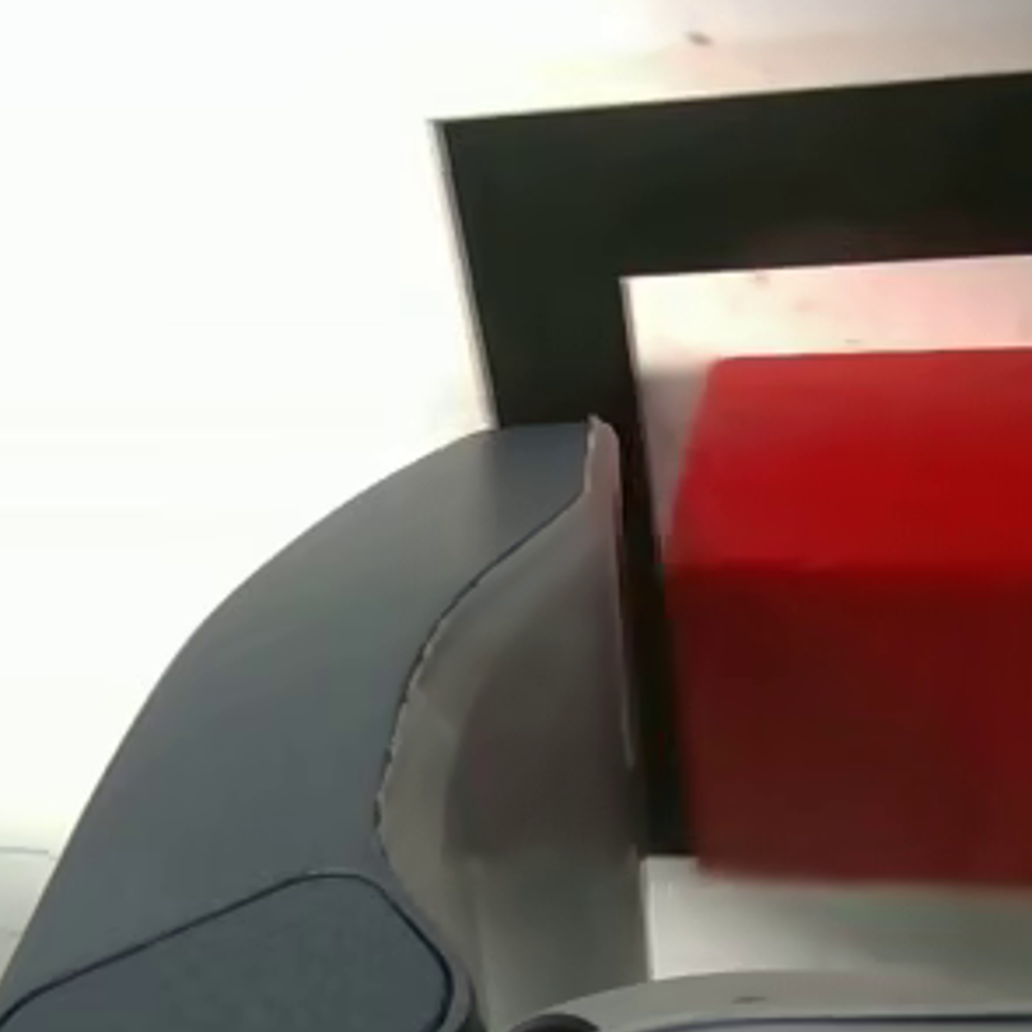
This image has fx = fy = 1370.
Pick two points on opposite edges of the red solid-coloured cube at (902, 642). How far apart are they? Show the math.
Real span ≈ 5.4 cm
Endpoints: (902, 355), (902, 879)
Span in pixels = 879 - 355 = 524 px
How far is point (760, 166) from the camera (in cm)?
13.8
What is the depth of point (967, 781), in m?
0.122
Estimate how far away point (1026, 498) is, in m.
0.121
